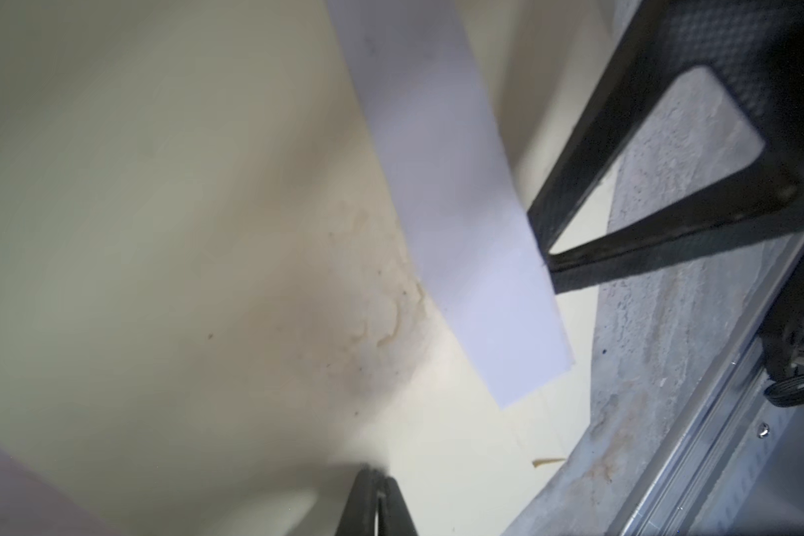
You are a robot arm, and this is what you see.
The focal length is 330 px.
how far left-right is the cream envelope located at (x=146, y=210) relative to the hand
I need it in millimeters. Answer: 41 millimeters to the left.
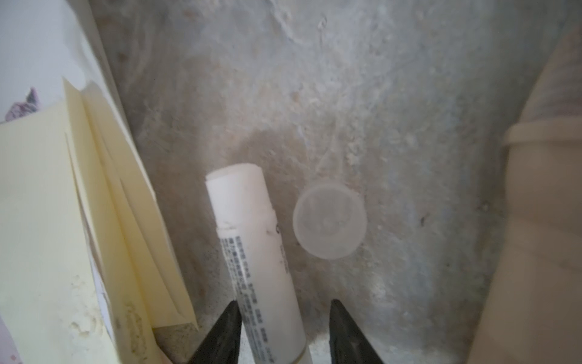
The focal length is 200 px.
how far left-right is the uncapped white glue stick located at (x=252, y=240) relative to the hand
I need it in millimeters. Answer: 10 millimeters to the left.
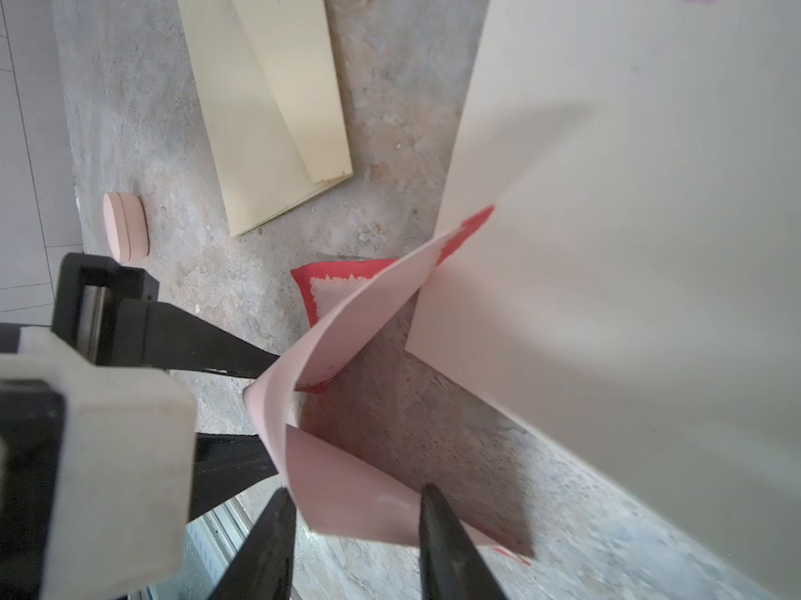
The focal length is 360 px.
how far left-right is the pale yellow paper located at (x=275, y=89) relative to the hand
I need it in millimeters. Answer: 29 millimeters to the left.
